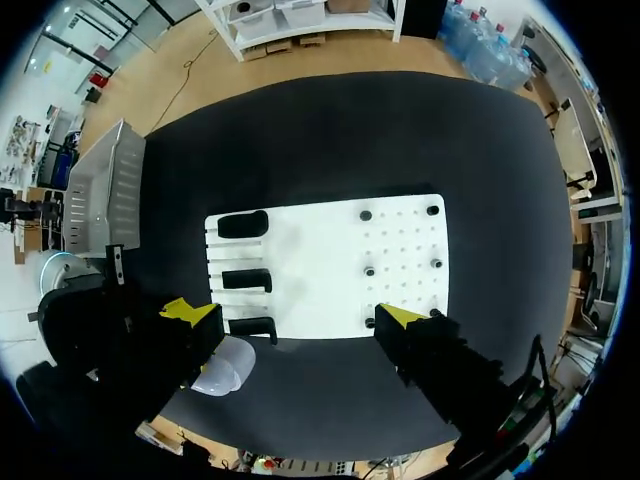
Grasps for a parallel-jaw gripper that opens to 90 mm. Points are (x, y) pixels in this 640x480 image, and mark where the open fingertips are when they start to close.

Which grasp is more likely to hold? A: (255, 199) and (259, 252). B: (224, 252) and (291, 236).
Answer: A

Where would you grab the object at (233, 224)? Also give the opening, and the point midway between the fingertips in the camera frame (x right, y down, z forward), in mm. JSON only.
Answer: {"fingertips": [[247, 206], [249, 247]], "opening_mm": 49, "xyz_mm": [-67, -7, 238]}

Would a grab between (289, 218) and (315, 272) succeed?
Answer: No

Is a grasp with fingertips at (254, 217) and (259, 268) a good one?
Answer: No

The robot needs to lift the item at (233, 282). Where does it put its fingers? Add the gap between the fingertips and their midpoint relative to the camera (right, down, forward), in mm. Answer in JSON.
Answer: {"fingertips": [[251, 259], [254, 294]], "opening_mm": 41, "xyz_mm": [-62, 51, 234]}

